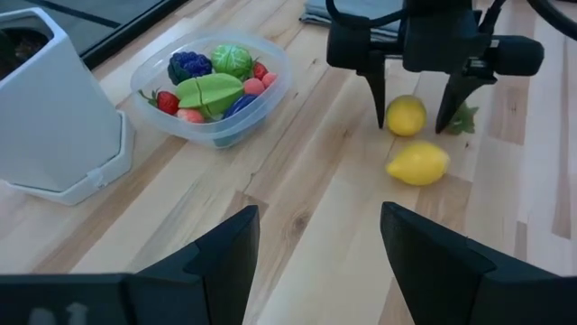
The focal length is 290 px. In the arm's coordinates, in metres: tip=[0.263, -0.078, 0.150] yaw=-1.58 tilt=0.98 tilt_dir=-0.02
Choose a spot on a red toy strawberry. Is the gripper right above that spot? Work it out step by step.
Red toy strawberry: at (163, 99)
Spot straight below the gripper: (301, 306)
Offset right in the image ≈ -0.161 m
Offset up in the image ≈ 0.220 m
Image right, in the arm's axes = (cos(yaw), sin(yaw)) = (cos(-1.58), sin(-1.58)) = (-0.009, -1.000)
Image up, in the arm's axes = (-sin(yaw), cos(yaw)) = (1.000, -0.009)
Move = offset right × image right + offset up × image up = -0.161 × (-0.009, -1.000) + 0.220 × (1.000, -0.009) = (0.221, 0.159) m
Target = tip + move = (0.263, -0.078) + (0.221, 0.159) = (0.484, 0.081) m
Length of the move = √(0.221² + 0.159²) = 0.272 m
Lined up (within 0.02 m)? 0.272 ≥ 0.02, so no
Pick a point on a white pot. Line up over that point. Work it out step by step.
White pot: at (65, 130)
Spot straight below the gripper: (301, 306)
Offset right in the image ≈ -0.208 m
Offset up in the image ≈ 0.127 m
Image right, in the arm's axes = (cos(yaw), sin(yaw)) = (cos(-1.58), sin(-1.58)) = (-0.009, -1.000)
Image up, in the arm's axes = (-sin(yaw), cos(yaw)) = (1.000, -0.009)
Move = offset right × image right + offset up × image up = -0.208 × (-0.009, -1.000) + 0.127 × (1.000, -0.009) = (0.129, 0.207) m
Target = tip + move = (0.263, -0.078) + (0.129, 0.207) = (0.392, 0.129) m
Length of the move = √(0.129² + 0.207²) = 0.244 m
Lined up to begin with (within 0.02 m)? 0.244 ≥ 0.02, so no
